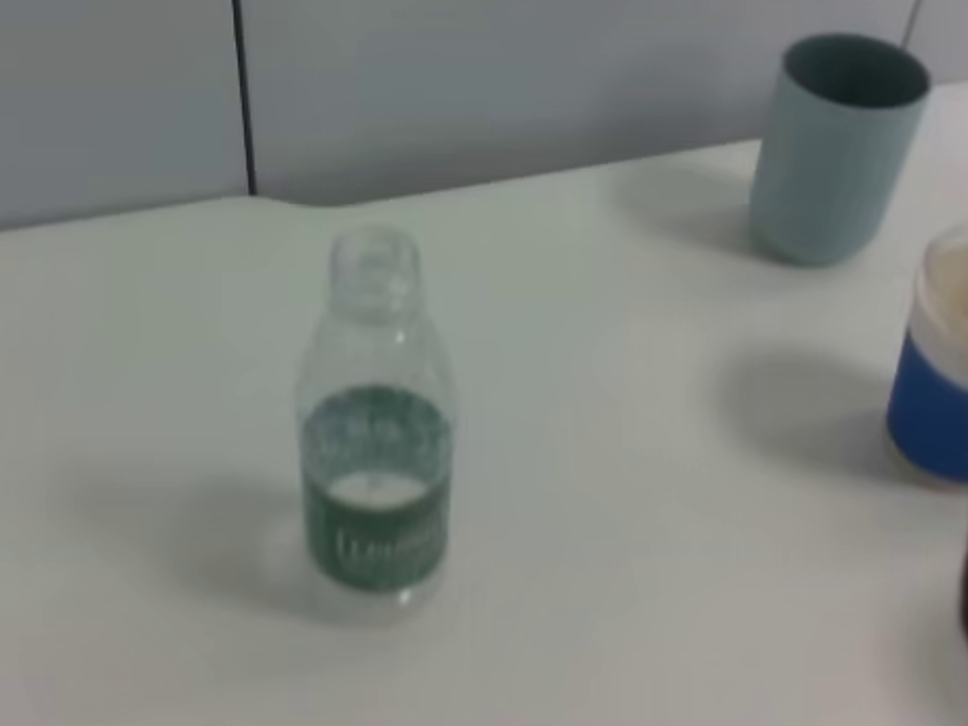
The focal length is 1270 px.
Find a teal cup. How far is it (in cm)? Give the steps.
Location: (849, 102)
Endpoints: (793, 262), (868, 38)
Apparent size = √((868 − 793)² + (262 − 38)²) = 236 px
True size ≈ 12.7 cm
Depth = focal length × true size ÷ apparent size = 1270 × 12.7 ÷ 236 = 68.3 cm
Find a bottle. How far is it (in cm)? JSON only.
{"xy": [377, 384], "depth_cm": 45.6}
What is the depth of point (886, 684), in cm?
48.9
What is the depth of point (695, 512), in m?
0.559
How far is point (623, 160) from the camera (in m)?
0.812
